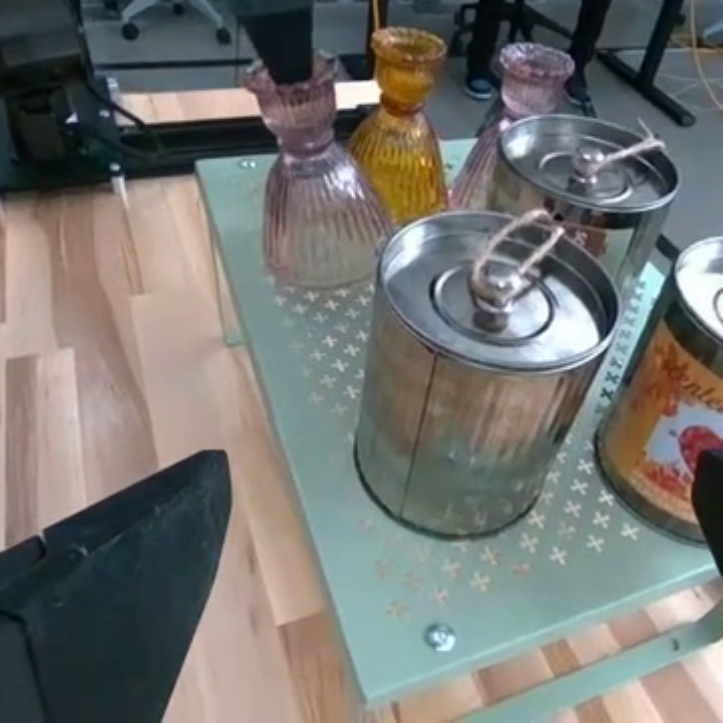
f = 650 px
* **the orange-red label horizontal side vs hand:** right
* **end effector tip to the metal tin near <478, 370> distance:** 7.3 cm
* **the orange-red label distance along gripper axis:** 10.1 cm
